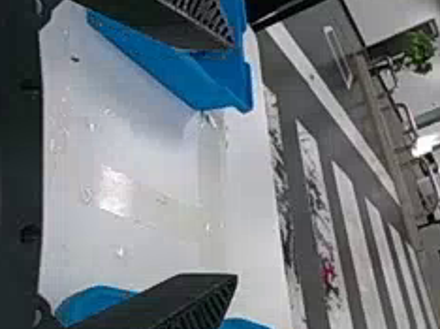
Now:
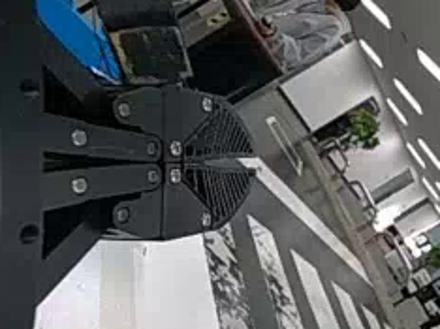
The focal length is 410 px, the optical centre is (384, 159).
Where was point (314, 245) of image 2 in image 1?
[353, 159]
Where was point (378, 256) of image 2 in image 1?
[411, 180]
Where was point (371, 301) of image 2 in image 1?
[397, 220]
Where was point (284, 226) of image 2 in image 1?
[328, 136]
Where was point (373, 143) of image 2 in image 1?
[425, 68]
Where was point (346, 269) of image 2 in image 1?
[379, 187]
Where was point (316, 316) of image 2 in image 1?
[346, 225]
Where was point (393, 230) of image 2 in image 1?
[430, 157]
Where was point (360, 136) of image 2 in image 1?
[413, 58]
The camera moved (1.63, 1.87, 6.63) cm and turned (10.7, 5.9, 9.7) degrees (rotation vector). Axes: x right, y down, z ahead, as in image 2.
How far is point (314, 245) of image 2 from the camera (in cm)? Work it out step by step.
Same point in image 1: (353, 159)
Lens distortion: small
Without the rotation = (353, 159) rotated by (-10.7, -5.9, -9.7) degrees = (316, 246)
Shift in x = 316 − 314 = 2 px, too small to triangulate
Depth by eye ≈ 489.9 cm
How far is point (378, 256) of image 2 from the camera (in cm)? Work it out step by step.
Same point in image 1: (411, 180)
Lens distortion: small
Without the rotation = (411, 180) rotated by (-10.7, -5.9, -9.7) degrees = (379, 257)
Shift in x = 379 − 378 = 1 px, too small to triangulate
Depth by eye ≈ 797.3 cm
